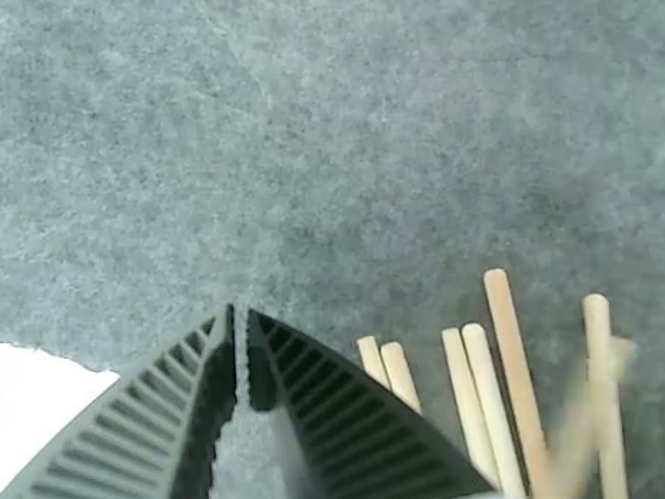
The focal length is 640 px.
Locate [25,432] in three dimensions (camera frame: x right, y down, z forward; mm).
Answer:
(-81, 48, 168)

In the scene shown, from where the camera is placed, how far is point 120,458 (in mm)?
88

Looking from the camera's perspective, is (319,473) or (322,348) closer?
(319,473)

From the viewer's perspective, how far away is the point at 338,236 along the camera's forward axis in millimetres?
171

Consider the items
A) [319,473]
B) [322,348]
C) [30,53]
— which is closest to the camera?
[319,473]

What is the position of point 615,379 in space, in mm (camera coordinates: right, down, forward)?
(71, 33, 170)

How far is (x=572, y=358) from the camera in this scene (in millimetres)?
174

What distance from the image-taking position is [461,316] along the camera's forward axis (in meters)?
0.172

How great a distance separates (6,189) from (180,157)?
1.87 inches

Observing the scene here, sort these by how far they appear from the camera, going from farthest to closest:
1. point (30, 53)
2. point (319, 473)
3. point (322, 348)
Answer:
point (30, 53)
point (322, 348)
point (319, 473)

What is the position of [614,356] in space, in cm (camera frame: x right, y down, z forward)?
(7.1, 2.7, 17.0)

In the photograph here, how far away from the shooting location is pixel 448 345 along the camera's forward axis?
0.551 feet

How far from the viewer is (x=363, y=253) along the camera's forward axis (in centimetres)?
17.1

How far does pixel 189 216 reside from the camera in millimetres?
169

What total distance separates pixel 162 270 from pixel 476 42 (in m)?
0.103

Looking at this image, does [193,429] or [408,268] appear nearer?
[193,429]

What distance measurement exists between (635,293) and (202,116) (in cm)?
12.2

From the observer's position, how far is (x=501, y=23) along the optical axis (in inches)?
6.80

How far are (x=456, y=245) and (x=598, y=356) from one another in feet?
0.145

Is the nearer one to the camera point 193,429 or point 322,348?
point 193,429

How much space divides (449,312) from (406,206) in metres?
0.030

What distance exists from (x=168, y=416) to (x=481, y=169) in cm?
10.9

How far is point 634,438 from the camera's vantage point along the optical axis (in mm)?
174
